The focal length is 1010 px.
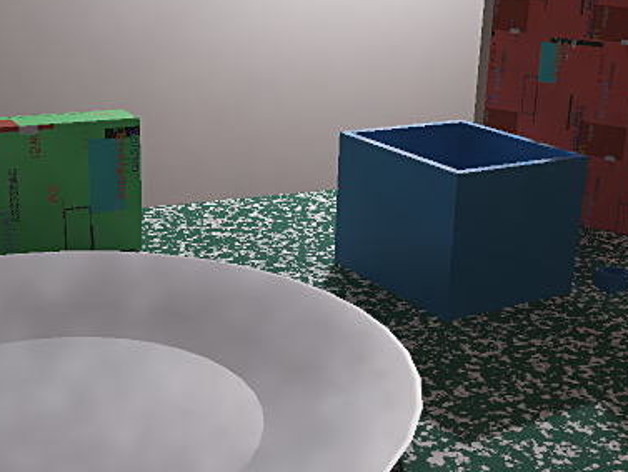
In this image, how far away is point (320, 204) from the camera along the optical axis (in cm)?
62.6

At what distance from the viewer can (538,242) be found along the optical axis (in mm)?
470

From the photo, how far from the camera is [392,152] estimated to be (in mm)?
468

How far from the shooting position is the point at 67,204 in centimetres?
50.4

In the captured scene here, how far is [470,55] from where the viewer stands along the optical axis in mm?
1102

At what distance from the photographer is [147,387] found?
0.370 meters

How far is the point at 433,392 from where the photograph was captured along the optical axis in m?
0.383

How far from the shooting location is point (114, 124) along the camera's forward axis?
50.5 cm

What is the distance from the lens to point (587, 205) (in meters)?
0.595
